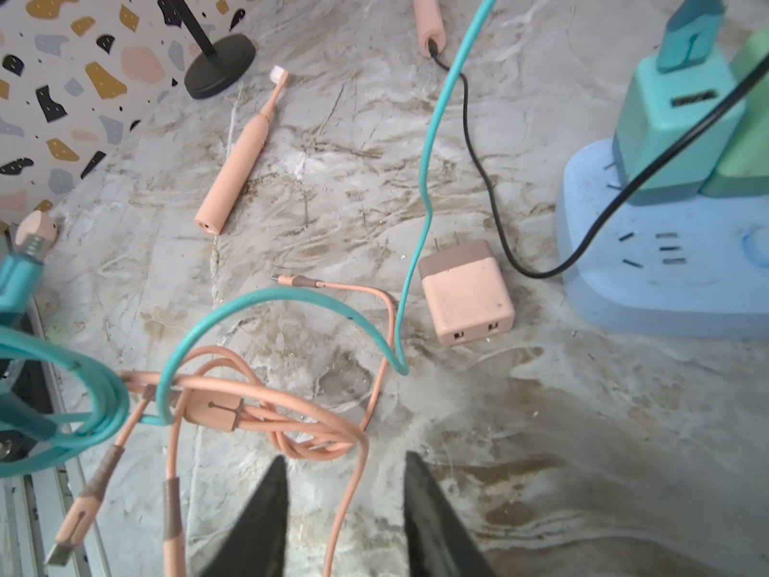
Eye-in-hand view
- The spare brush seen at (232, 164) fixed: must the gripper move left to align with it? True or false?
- true
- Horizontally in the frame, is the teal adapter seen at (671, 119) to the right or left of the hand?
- right
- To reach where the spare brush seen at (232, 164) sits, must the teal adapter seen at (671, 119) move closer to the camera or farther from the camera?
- farther
